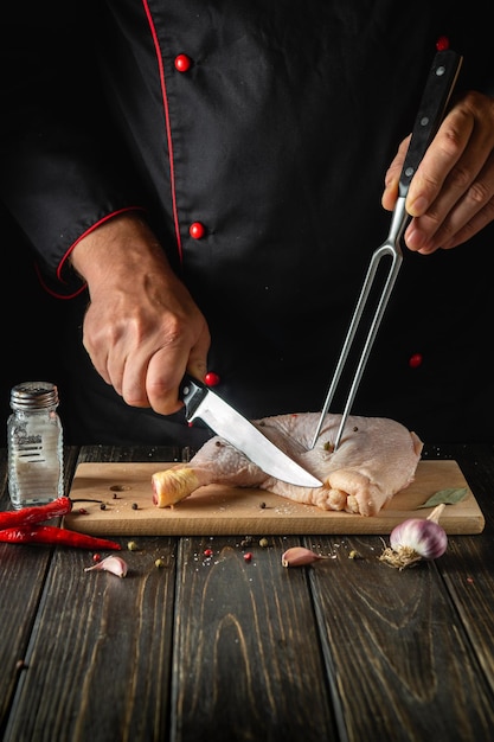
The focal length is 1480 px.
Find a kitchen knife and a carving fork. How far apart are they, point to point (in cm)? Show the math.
Kitchen knife: at (241, 433), depth ~ 126.4 cm
Carving fork: at (399, 221), depth ~ 122.4 cm
Gap in the image plane ~ 22.0 cm
Depth gap = 126.4 - 122.4 = 4.0 cm
Distance = sqrt(gap in the image plane**2 + depth gap**2) = sqrt(22.0**2 + 4.0**2) = 22.4 cm
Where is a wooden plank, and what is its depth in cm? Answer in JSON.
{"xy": [247, 506], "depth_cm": 125.8}
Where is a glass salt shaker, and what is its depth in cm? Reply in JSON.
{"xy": [34, 445], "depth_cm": 126.8}
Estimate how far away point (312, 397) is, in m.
1.44
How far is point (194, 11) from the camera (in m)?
1.32
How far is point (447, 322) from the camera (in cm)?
143.4
